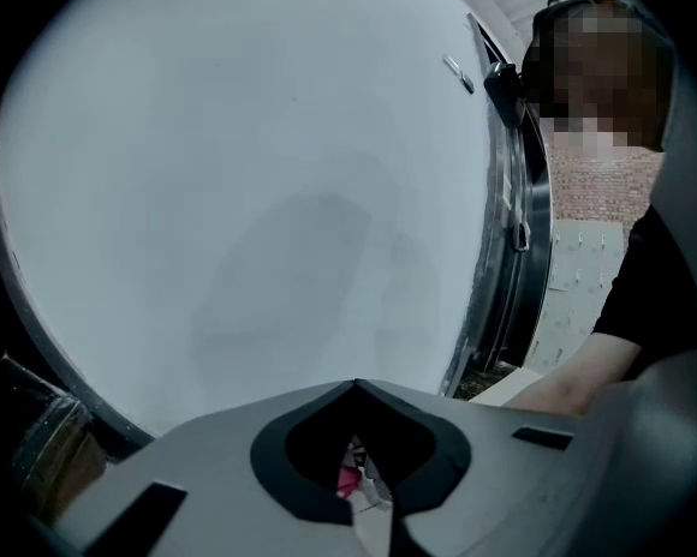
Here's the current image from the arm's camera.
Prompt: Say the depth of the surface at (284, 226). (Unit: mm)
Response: 242 millimeters

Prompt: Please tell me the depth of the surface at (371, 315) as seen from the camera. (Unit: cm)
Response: 32.5 centimeters

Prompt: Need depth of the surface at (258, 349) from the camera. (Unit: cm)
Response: 24.2 centimeters

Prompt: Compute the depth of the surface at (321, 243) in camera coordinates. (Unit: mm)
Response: 269 millimeters

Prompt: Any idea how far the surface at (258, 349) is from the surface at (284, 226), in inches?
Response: 7.2 inches

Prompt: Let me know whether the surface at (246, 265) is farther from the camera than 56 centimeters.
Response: no

